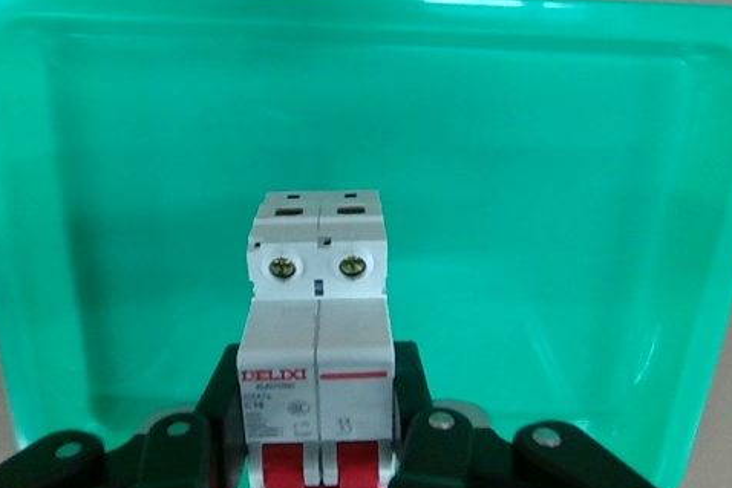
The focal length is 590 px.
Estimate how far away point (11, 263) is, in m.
0.258
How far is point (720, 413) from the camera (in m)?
0.317
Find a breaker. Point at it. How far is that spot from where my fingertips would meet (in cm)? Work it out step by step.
Where the fingertips would meet: at (321, 374), depth: about 16.4 cm
Breaker: at (317, 343), depth: about 13.7 cm
Forward = object depth - fingertip depth = 13.7 - 16.4 = -2.7 cm
Right of the fingertips: about 0.1 cm
Down from the fingertips: about -1.7 cm
Total distance = sqrt(forward^2 + right^2 + down^2) = sqrt((-2.7)^2 + 0.1^2 + (-1.7)^2) = 3.2 cm
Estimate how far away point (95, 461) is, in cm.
10.7
